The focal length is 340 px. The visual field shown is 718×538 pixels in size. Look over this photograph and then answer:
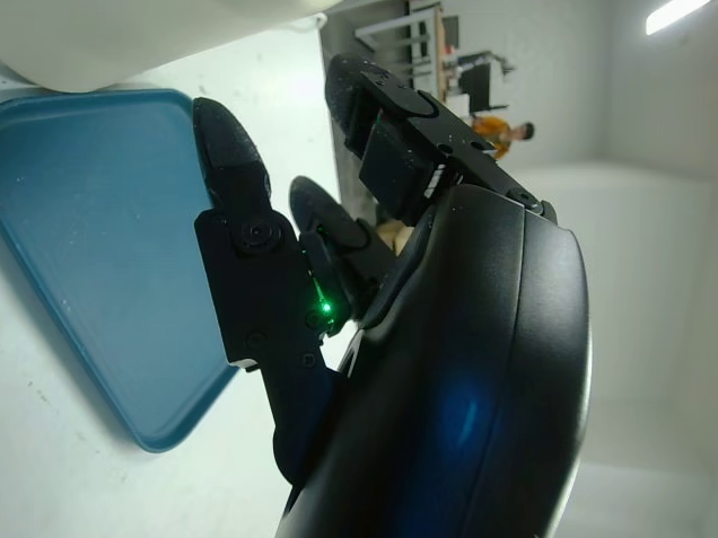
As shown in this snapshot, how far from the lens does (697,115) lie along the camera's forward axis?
9.831 ft

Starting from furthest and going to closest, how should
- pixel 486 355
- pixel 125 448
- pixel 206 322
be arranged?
pixel 206 322
pixel 125 448
pixel 486 355

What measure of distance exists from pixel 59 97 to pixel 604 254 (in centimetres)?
434.2

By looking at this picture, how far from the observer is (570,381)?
5.9 centimetres

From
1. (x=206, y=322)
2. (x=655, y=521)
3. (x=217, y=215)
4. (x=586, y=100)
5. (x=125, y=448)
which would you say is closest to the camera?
(x=217, y=215)

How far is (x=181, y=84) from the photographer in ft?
0.898

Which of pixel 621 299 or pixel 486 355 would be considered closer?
pixel 486 355

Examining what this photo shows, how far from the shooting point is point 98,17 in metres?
0.136

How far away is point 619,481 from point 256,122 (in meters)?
4.424

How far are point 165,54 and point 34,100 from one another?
0.081 meters

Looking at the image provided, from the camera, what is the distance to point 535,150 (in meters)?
4.056

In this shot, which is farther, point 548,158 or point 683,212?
point 548,158

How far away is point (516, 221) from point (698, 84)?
4.448 m

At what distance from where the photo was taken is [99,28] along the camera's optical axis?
0.140 meters

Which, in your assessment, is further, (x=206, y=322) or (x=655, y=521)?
(x=655, y=521)

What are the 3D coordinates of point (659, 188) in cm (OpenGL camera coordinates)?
(287.8, 76.7, -327.8)

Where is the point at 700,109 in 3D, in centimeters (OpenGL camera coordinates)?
(301.7, 140.5, -295.1)

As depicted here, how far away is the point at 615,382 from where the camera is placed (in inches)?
144.17

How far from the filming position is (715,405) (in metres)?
3.031

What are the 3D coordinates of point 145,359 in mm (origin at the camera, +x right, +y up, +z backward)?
(-153, -65, -238)

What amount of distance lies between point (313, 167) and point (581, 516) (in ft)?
13.605

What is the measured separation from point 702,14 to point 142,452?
4.660 m

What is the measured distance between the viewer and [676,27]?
121.15 inches
